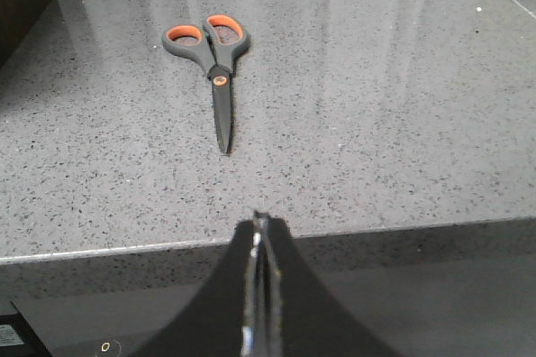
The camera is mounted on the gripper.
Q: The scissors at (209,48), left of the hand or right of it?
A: Left
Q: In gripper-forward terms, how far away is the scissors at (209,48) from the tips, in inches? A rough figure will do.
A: 12in
